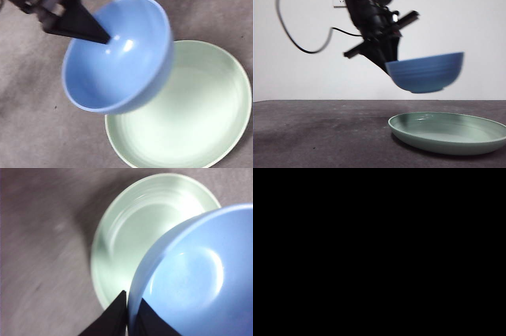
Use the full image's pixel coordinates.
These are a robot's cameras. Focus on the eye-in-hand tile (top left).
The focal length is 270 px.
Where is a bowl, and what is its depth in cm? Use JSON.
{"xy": [118, 63], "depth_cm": 34.3}
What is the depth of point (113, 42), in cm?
34.2
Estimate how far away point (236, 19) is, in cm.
40.5
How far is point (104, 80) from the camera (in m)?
0.341
